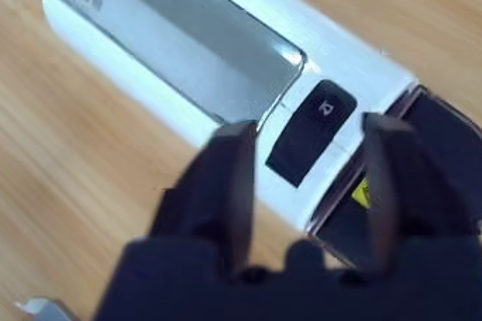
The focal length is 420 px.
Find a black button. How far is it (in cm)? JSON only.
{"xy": [327, 107], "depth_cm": 18.3}
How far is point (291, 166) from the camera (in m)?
0.19
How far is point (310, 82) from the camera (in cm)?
18.6
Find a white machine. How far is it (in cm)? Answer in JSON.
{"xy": [189, 30], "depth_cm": 19.8}
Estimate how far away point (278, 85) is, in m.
0.19
